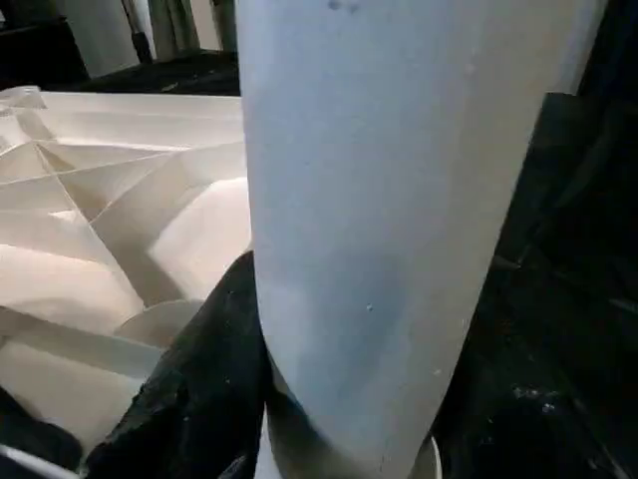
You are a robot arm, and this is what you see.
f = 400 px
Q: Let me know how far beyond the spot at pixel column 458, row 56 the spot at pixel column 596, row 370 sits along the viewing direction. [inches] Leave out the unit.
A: 6.4
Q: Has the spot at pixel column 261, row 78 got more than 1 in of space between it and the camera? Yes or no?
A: yes
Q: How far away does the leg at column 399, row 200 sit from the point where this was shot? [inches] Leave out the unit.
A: 1.9
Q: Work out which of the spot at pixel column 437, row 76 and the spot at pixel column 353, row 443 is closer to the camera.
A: spot at pixel column 437, row 76
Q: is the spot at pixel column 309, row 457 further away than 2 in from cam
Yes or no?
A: yes
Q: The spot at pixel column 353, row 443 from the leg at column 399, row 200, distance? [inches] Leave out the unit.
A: 1.8
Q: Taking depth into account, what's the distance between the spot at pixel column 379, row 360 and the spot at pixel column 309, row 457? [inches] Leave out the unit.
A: 1.1
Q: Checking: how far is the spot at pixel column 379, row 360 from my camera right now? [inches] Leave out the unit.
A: 2.4
